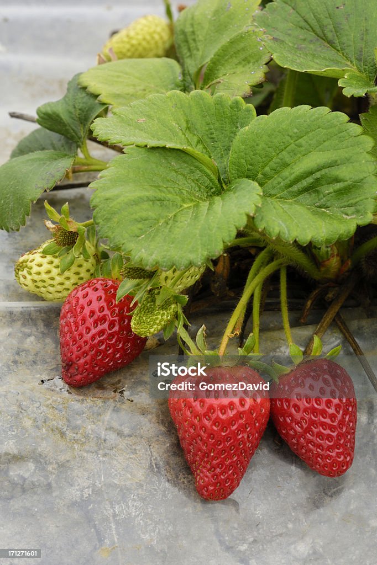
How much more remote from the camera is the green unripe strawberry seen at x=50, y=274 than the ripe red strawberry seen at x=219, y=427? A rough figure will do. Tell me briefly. Around 50 mm deeper.
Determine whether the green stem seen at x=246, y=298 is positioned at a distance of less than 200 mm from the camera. no
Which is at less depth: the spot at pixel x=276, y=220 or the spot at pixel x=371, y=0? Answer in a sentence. It looks like the spot at pixel x=276, y=220 is nearer.
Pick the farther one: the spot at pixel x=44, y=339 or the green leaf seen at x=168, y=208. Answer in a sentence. The spot at pixel x=44, y=339 is the farther one.
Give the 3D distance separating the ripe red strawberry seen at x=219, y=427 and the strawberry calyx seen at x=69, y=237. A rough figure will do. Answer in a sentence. It comes to 98 mm.
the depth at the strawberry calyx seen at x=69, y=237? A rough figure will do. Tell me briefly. 364 mm, roughly.
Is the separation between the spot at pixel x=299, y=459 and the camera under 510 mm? yes
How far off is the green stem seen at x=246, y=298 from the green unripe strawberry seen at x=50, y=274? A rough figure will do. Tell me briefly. Roughly 79 mm.
